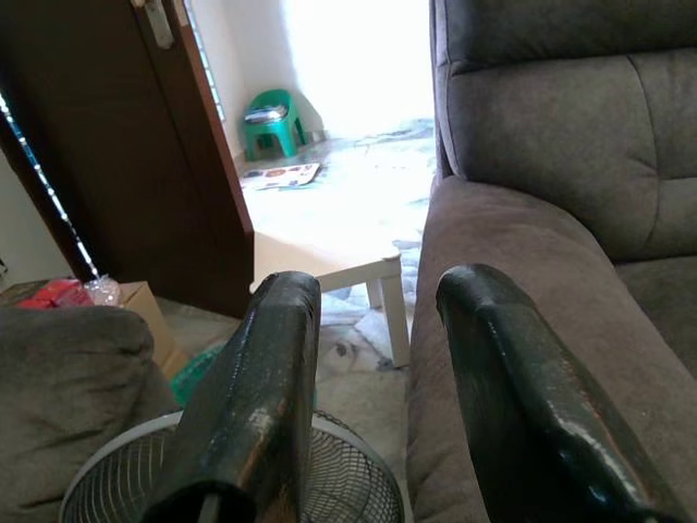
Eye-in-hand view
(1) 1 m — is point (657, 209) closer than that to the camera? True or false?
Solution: True
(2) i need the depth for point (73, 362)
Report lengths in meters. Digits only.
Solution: 0.493
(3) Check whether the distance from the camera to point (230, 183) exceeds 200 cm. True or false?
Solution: False
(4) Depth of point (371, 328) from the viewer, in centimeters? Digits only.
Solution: 130.8
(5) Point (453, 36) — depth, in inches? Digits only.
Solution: 28.4
